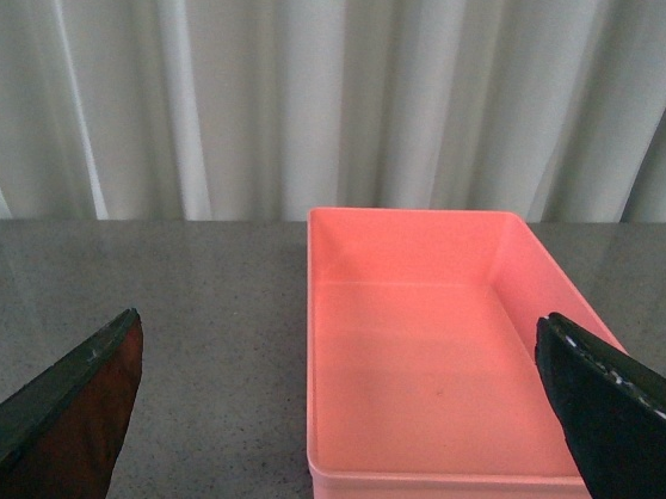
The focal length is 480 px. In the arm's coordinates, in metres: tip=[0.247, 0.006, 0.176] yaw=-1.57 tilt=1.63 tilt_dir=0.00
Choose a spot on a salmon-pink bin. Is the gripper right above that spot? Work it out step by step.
Salmon-pink bin: pixel (427, 404)
Where the gripper would land: below the picture
Error right in the picture ≈ 0.114 m
Error up in the picture ≈ 0.237 m
Picture right, in the arm's axes = (cos(yaw), sin(yaw)) = (cos(-1.57), sin(-1.57)) = (0.001, -1.000)
Picture up, in the arm's axes = (-sin(yaw), cos(yaw)) = (1.000, 0.001)
Move = error right · picture right + error up · picture up = 0.114 · (0.001, -1.000) + 0.237 · (1.000, 0.001) = (0.237, -0.114) m
Target = tip + move = (0.247, 0.006) + (0.237, -0.114) = (0.484, -0.108) m
Length of the move = √(0.237² + (-0.114)²) = 0.263 m
Lined up (within 0.02 m)? 0.263 ≥ 0.02, so no
